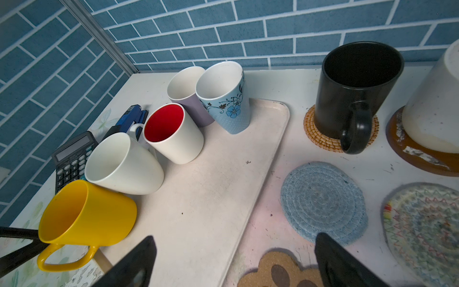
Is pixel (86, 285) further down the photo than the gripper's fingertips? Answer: yes
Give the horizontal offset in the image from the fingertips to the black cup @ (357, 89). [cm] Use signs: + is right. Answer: 13.9
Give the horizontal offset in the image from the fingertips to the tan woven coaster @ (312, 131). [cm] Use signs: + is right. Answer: 14.0
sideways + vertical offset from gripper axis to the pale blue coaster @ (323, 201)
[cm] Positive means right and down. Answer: [12.5, 7.1]
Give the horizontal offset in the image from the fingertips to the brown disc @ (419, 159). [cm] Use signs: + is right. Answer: 24.3
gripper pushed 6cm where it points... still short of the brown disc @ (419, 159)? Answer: yes
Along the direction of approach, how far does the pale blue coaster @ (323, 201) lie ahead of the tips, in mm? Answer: 106
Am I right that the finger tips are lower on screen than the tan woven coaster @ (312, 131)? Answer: yes
